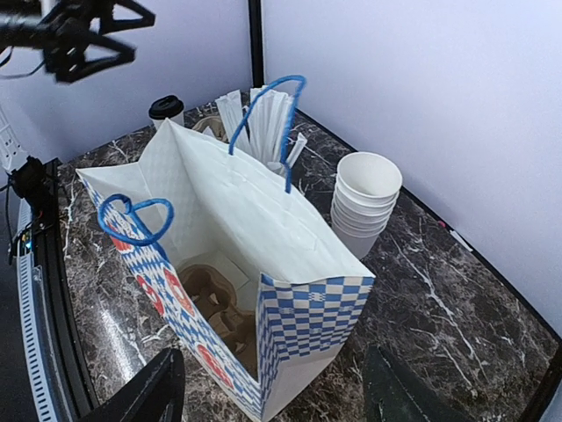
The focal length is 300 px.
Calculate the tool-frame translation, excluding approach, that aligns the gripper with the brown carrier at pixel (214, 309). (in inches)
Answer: left: 3.6, down: 9.6
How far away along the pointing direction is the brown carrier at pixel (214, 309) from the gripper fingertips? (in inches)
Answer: 10.9
